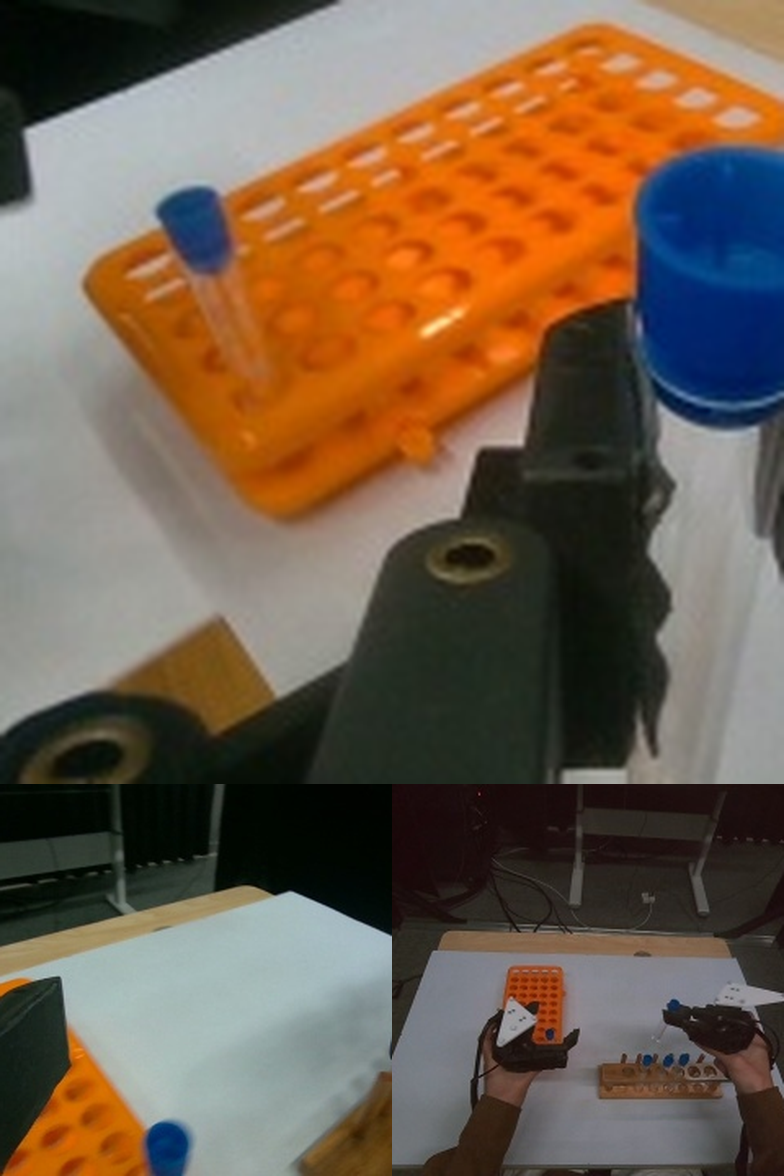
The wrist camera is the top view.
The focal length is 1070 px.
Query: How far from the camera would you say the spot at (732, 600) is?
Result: 8.9 cm
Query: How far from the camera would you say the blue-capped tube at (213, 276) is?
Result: 29.6 cm
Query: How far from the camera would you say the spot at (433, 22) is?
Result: 59.1 cm
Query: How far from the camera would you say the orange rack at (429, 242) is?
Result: 36.7 cm
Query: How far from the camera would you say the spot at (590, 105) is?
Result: 40.6 cm
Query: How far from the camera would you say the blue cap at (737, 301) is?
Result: 6.4 cm
